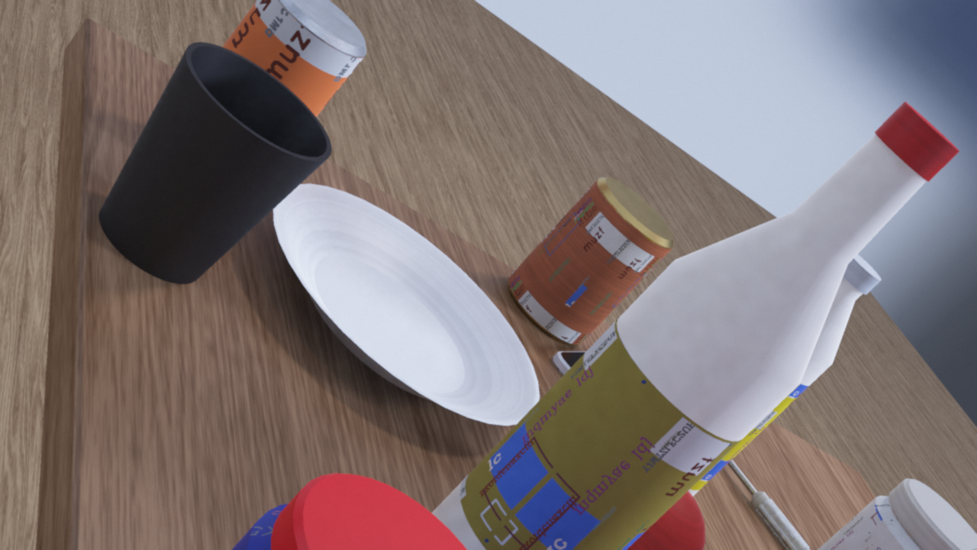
Find out if the bottle seen at (x=687, y=366) is farther than 30 centimetres from the camera
Yes.
Checking: how far is the spot at (x=101, y=30) from my camera right now, in centimeters?
84.0 centimetres.
Need to know the nearer one: the screwdriver seen at (x=772, y=515) or the plate seen at (x=404, y=305).
The plate.
What's the range from the camera to the spot at (x=355, y=60), in centimeters?
74.4 centimetres.
Estimate the true distance between the can seen at (x=590, y=262) and the screwdriver seen at (x=772, y=515). I need it in centimeters.
23.5 centimetres.
I need to know which is nearer the camera, the spot at (x=663, y=393) or the can seen at (x=590, y=262).
The spot at (x=663, y=393).
